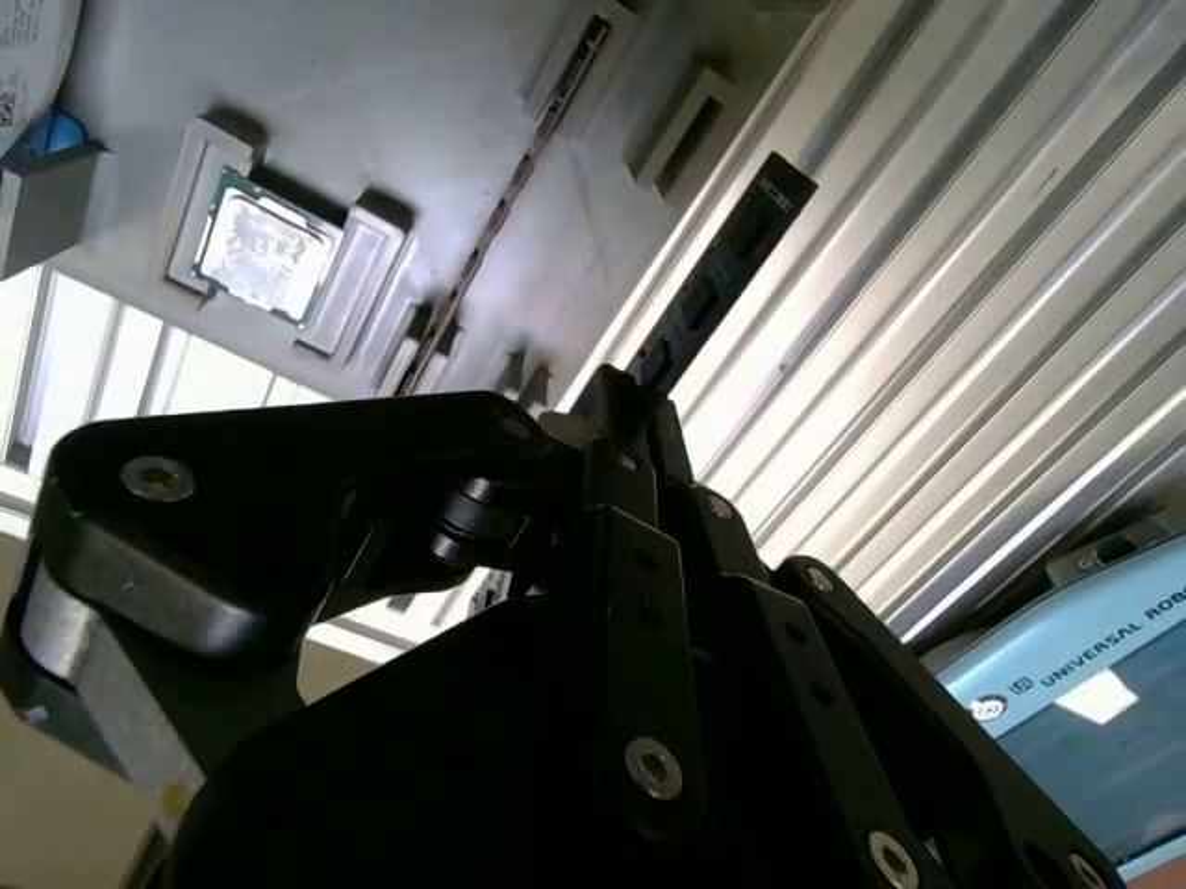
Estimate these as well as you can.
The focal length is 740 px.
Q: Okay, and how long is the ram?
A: roughly 4.9 cm
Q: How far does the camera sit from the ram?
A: roughly 13.5 cm
